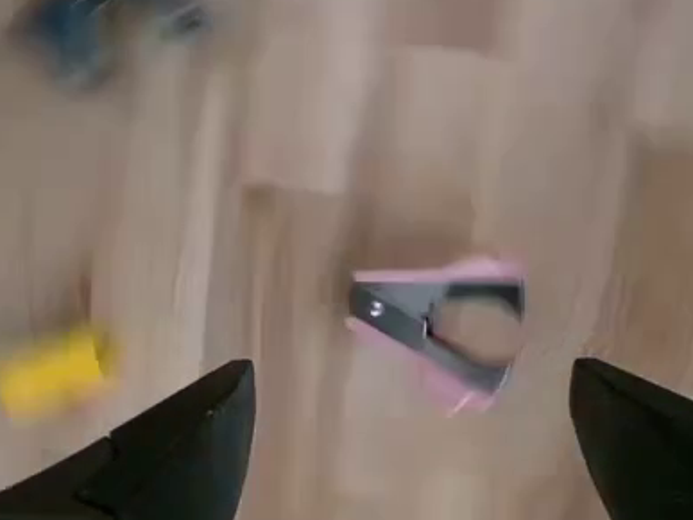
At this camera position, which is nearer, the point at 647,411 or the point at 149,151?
the point at 647,411

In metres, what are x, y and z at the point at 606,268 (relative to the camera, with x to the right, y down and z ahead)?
(0.084, 0.003, 0.186)

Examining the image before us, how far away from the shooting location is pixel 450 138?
0.191 metres

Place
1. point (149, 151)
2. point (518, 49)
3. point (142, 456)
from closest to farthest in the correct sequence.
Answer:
point (142, 456), point (518, 49), point (149, 151)

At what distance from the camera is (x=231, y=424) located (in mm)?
91

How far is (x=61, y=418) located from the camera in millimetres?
224

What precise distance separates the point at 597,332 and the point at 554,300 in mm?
18

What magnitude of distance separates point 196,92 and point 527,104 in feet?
0.363

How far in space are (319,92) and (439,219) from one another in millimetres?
58

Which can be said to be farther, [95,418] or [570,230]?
[95,418]

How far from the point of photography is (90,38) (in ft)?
0.642

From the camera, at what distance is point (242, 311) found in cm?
20.8

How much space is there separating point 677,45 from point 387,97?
0.296 feet

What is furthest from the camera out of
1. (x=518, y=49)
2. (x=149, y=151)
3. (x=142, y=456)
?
(x=149, y=151)

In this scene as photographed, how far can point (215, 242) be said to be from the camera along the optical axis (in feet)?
0.680

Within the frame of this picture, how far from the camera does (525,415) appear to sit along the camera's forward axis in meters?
0.195

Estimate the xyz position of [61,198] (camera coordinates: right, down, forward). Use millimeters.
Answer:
(-103, -22, 215)

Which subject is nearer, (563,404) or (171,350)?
(563,404)

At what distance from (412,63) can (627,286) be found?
100 millimetres

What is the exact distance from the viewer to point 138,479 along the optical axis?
6.4 centimetres

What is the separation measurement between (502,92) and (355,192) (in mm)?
57

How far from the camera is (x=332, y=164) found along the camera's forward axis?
19.8 centimetres

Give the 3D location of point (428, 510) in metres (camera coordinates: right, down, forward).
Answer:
(0.030, 0.089, 0.204)
